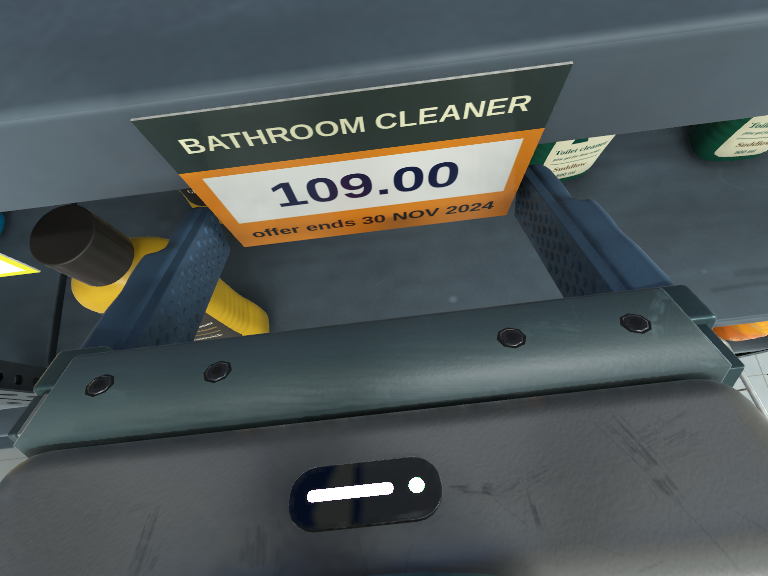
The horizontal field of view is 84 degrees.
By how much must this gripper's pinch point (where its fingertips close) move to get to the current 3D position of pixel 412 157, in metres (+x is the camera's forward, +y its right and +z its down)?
(-0.040, 0.014, -0.008)

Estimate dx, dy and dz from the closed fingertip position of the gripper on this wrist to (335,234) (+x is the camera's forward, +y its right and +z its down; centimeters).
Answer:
(0.0, -1.2, 0.9)

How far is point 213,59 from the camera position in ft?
0.311

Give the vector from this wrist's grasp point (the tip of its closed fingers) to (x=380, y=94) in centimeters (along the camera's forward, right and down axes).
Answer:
(-6.4, 0.5, -1.5)

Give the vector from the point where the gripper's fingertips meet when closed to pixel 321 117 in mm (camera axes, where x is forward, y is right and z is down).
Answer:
(-59, -9, -11)

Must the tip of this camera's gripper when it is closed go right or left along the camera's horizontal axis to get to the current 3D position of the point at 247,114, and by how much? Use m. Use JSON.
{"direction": "left", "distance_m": 0.025}

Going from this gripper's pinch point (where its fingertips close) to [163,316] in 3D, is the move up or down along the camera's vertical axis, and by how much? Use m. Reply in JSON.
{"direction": "down", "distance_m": 0.037}

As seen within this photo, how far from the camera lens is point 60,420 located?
6.9 centimetres

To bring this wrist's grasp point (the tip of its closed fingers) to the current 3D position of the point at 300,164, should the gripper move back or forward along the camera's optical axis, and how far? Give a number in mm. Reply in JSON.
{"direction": "back", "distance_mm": 43}

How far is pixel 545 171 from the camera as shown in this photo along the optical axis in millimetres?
147

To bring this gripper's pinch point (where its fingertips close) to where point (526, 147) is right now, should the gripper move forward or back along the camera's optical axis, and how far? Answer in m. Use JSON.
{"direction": "back", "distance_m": 0.039}

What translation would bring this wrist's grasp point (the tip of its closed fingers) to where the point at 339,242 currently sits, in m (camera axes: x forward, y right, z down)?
(0.339, -0.046, -0.024)

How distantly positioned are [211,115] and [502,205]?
0.327 feet

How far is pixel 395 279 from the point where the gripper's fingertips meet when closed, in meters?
0.321

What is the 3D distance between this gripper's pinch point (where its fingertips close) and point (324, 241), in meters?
0.347

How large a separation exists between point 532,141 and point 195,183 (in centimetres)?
9.6

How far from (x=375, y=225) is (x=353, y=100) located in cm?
6.3

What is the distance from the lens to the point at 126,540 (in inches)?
2.06

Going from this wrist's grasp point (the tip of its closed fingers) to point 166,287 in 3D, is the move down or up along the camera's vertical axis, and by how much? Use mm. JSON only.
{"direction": "down", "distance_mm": 29}

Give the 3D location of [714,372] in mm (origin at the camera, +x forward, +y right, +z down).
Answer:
(64, 49, 13)
